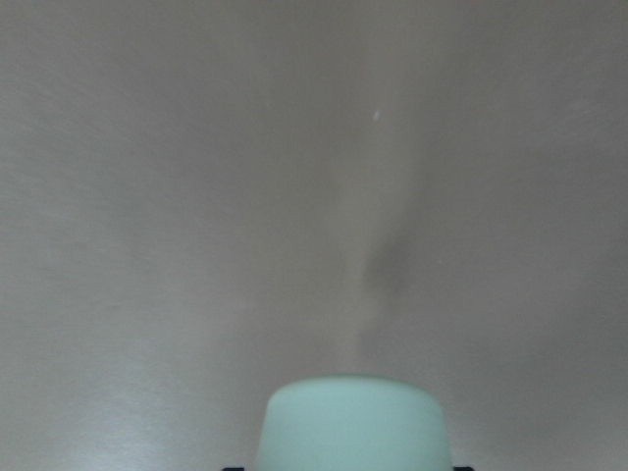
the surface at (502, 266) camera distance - 0.15 meters
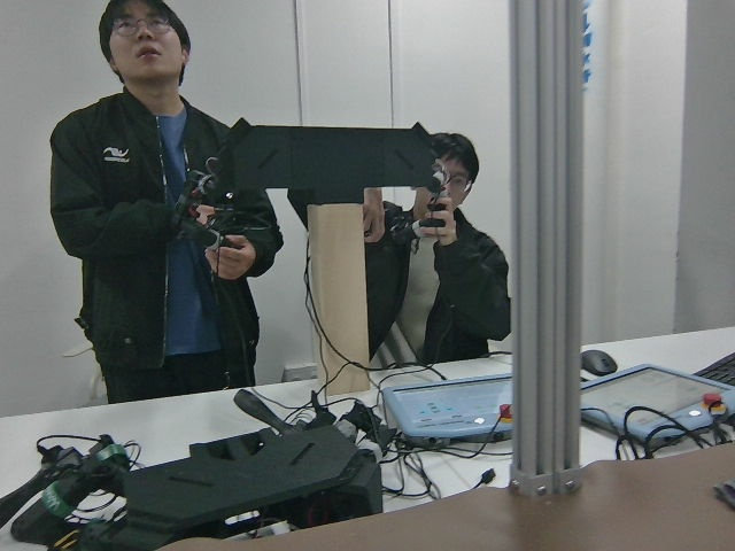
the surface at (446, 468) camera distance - 0.80 meters
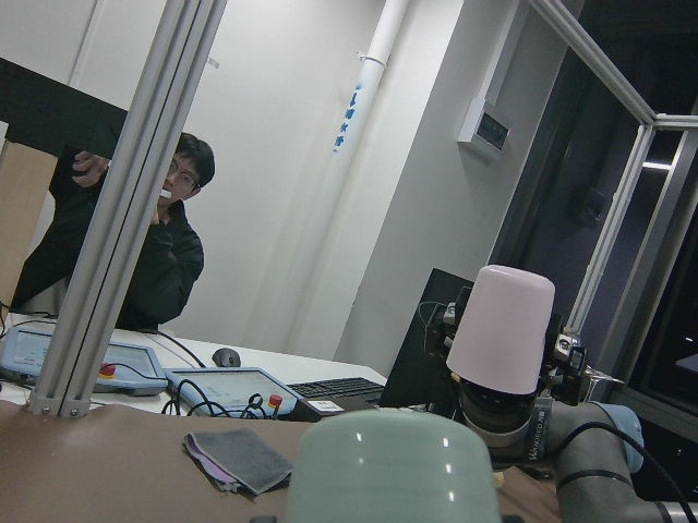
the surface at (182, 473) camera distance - 0.62 meters
